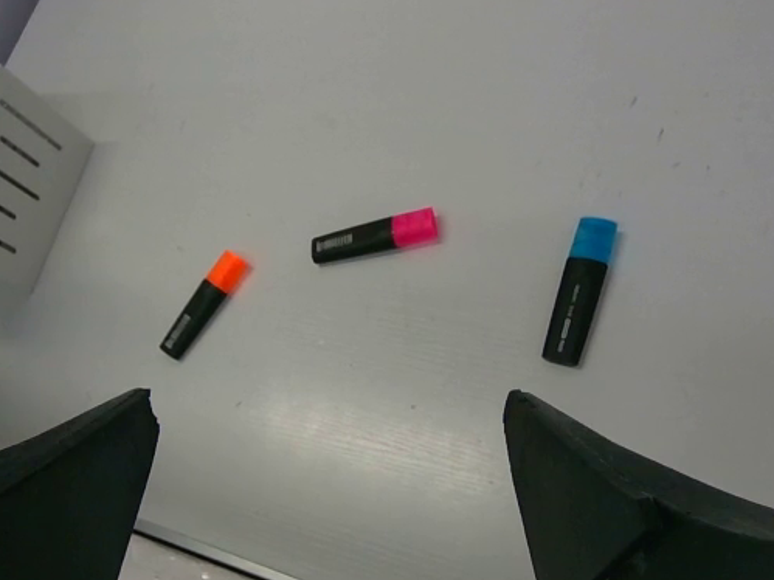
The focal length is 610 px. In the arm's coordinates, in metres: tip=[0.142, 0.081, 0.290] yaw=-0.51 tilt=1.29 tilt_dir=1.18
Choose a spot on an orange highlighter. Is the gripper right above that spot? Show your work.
Orange highlighter: pixel (197, 303)
Where the gripper would land: (514, 513)
Error right in the image ≈ -0.249 m
Error up in the image ≈ 0.183 m
Image right, in the arm's axes = (cos(yaw), sin(yaw)) = (cos(-0.51), sin(-0.51)) = (0.873, -0.488)
Image up, in the arm's axes = (-sin(yaw), cos(yaw)) = (0.488, 0.873)
Move = error right × image right + error up × image up = -0.249 × (0.873, -0.488) + 0.183 × (0.488, 0.873) = (-0.128, 0.281) m
Goal = tip + move = (0.142, 0.081) + (-0.128, 0.281) = (0.014, 0.362) m
Distance to move = √((-0.128)² + 0.281²) = 0.309 m
Lined up (within 0.02 m)? 0.309 ≥ 0.02, so no
